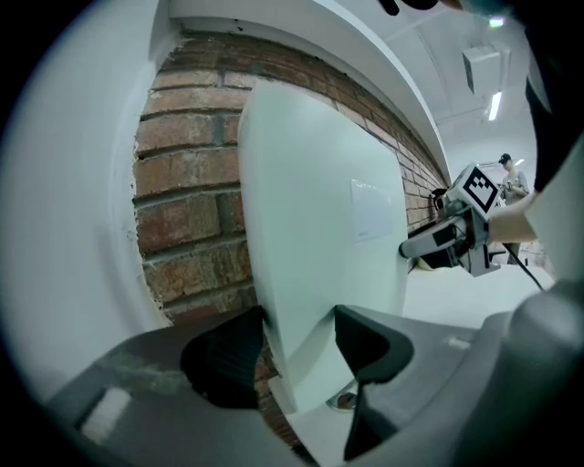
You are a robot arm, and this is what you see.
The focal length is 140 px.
In this photo, of the box at <328, 237> and point <374, 240>, the more distant one is point <374, 240>.
Point <312, 315> has a depth from the camera of 3.3 in.
distance from point <374, 240> to the box at <328, 237> is roughly 2.1 in
From the viewpoint of this photo, point <336, 174> is 3.8 in away.
